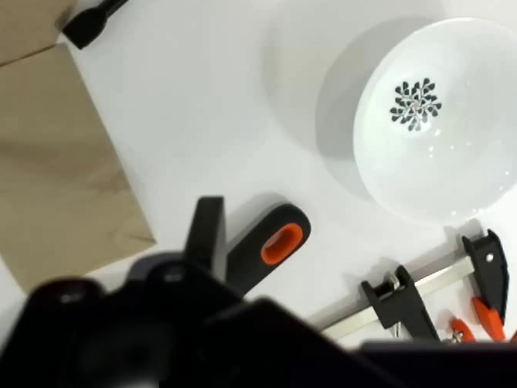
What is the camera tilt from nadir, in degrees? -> About 26°
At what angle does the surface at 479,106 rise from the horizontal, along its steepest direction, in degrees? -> About 59°
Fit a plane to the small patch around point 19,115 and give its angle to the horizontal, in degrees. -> About 1°
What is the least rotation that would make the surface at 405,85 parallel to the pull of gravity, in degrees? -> About 88°
